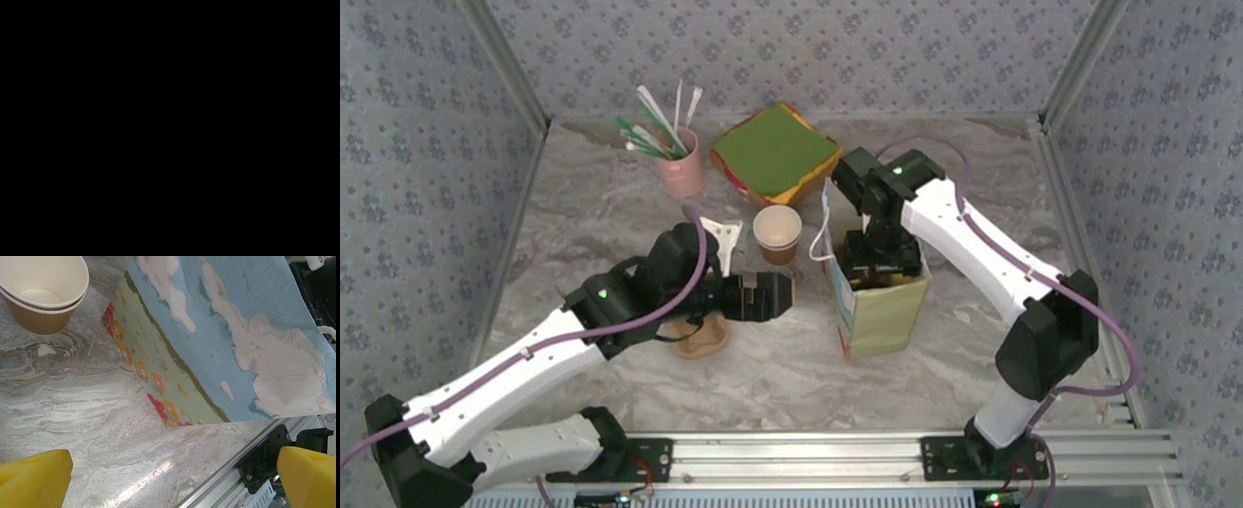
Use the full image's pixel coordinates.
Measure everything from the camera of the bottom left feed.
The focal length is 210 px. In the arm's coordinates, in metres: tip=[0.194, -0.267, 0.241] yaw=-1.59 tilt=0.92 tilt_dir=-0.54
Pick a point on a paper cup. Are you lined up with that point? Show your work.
Paper cup: at (44, 293)
Going straight down, the gripper lands at: (82, 452)
Gap right in the picture ≈ -0.080 m
Gap up in the picture ≈ 0.206 m
Picture right, in the arm's axes = (cos(yaw), sin(yaw)) = (cos(-1.59), sin(-1.59)) = (-0.019, -1.000)
Picture up, in the arm's axes = (-sin(yaw), cos(yaw)) = (1.000, -0.019)
Move = gap right × picture right + gap up × picture up = -0.080 × (-0.019, -1.000) + 0.206 × (1.000, -0.019) = (0.208, 0.076) m
Goal = tip + move = (0.194, -0.267) + (0.208, 0.076) = (0.402, -0.191) m
Length of the move = √(0.208² + 0.076²) = 0.221 m
Lined up (within 0.02 m)? 0.221 ≥ 0.02, so no
